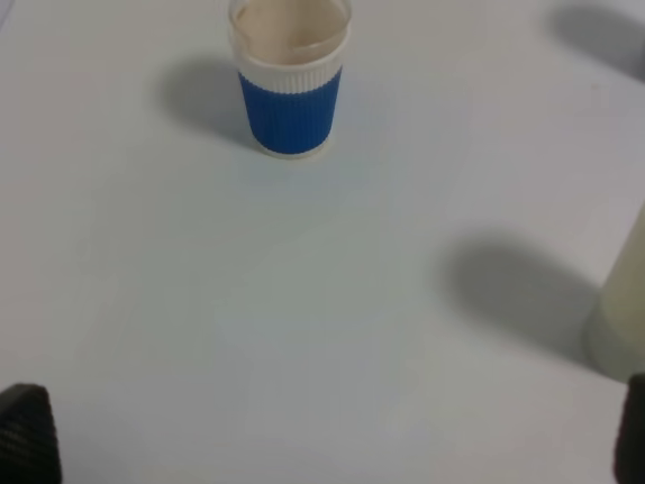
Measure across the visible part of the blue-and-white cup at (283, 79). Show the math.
Actual span ≈ 6.0 cm
Opposite edges: (241, 79), (339, 79)
Apparent span = 339 - 241 = 98 px
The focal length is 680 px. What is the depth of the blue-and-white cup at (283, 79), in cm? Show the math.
Distance = focal length × actual span / apparent span = 680 × 6.0 / 98 = 41.6 cm
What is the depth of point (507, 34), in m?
0.547
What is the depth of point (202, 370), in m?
0.365
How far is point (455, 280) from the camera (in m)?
0.400
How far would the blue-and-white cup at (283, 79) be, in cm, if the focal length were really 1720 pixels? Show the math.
Distance = focal length × actual span / apparent span = 1720 × 6.0 / 98 = 105.3 cm
